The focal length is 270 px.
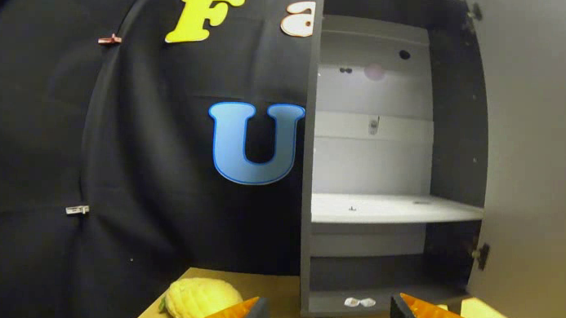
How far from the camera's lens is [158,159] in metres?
0.846

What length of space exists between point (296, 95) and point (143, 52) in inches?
25.59

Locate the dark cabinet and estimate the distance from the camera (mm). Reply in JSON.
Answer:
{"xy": [378, 148], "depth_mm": 682}

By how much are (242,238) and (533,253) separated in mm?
826

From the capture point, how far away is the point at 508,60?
12.43 inches

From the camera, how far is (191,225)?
0.851 m

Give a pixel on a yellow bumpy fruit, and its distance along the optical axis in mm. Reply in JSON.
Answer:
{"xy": [198, 298], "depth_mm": 469}

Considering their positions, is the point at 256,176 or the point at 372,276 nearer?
the point at 372,276

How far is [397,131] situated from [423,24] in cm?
43.1

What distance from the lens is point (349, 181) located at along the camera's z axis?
0.685m

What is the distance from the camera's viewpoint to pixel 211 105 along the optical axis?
0.863 metres

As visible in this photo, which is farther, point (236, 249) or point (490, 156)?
point (236, 249)

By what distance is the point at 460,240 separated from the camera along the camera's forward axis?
459 millimetres

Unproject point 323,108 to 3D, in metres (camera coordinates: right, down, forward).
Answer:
(0.108, -0.159, 0.693)

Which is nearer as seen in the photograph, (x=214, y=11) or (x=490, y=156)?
(x=490, y=156)

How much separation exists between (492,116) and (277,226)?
2.403 feet

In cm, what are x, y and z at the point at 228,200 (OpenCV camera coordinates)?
(-18.7, 15.4, 85.7)

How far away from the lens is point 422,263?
22.26 inches

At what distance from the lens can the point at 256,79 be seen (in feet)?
2.870
